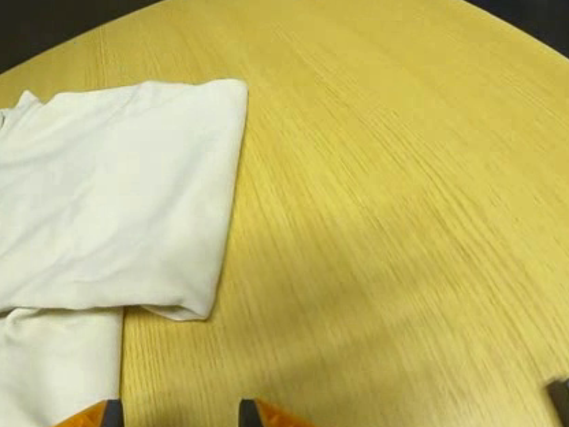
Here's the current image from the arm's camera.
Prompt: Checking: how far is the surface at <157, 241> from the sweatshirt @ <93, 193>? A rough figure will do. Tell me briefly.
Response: Approximately 9 cm.

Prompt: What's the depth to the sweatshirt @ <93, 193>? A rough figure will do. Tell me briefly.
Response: Depth: 29 cm.

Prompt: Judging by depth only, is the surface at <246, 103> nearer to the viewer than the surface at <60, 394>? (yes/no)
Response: No.

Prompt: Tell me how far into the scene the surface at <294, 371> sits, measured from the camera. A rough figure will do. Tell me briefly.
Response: The depth is 20 cm.

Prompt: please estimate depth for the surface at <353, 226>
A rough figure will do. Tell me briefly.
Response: The depth is 25 cm.

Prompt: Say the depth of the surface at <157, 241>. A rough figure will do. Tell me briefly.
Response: It's about 23 cm away.

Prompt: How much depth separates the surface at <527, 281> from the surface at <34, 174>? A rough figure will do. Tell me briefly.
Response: The surface at <34, 174> sits 14 cm further back.

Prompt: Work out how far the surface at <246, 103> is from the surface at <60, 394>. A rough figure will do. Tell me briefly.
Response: 27 cm or so.

